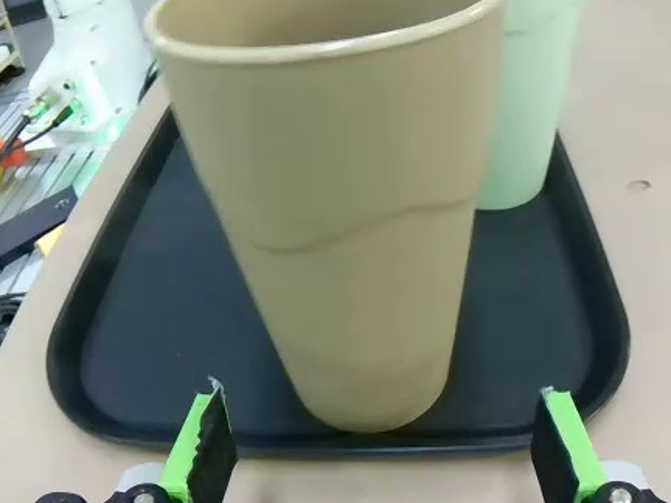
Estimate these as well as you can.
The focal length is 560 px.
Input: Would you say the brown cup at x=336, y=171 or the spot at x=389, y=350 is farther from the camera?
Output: The spot at x=389, y=350, it's more distant.
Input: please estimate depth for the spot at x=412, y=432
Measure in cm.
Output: The camera is 20.6 cm from the spot at x=412, y=432.
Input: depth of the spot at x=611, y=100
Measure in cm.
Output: Looks like 36.3 cm.
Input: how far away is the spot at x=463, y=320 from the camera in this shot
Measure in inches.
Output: 9.5 in or so.
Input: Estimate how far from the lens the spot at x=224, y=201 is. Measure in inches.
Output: About 5.3 in.
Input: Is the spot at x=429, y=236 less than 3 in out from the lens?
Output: no
